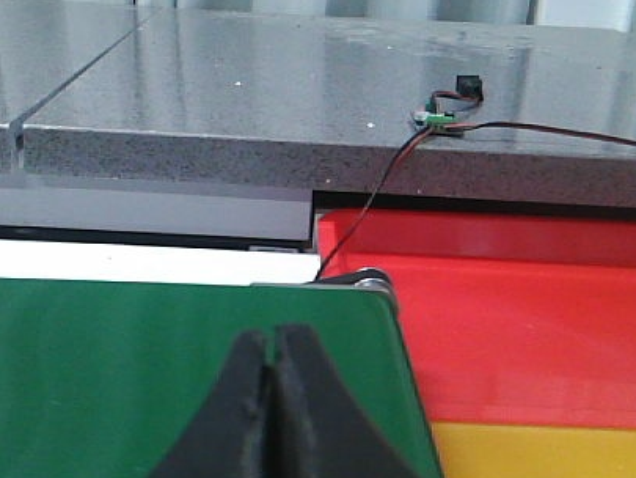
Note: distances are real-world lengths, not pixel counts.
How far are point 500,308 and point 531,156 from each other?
114 mm

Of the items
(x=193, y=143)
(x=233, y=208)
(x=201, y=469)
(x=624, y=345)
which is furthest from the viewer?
(x=233, y=208)

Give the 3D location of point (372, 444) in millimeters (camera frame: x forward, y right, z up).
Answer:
(85, 6, -22)

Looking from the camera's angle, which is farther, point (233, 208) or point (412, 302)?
point (233, 208)

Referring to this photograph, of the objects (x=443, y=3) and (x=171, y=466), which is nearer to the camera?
(x=171, y=466)

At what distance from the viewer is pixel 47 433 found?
301mm

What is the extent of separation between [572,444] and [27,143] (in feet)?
1.342

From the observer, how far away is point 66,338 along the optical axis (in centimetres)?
35.8

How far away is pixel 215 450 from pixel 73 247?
544 millimetres

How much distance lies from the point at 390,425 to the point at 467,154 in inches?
11.59

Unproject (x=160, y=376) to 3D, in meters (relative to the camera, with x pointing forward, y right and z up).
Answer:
(0.338, -0.068, -0.059)

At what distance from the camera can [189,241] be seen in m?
0.613

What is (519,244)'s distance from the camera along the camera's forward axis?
60.9 cm

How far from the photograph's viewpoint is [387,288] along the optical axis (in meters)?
0.425

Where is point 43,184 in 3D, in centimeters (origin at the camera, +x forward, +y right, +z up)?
(58.2, -21.1, 4.1)

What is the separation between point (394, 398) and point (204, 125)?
0.315 meters

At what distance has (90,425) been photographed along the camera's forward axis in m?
0.307

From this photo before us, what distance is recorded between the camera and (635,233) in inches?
24.00

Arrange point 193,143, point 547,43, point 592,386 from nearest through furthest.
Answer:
point 592,386 → point 193,143 → point 547,43

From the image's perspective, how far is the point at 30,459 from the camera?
0.942 ft

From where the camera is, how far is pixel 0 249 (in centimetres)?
58.5

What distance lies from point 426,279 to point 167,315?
10.01 inches

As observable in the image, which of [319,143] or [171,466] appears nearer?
[171,466]
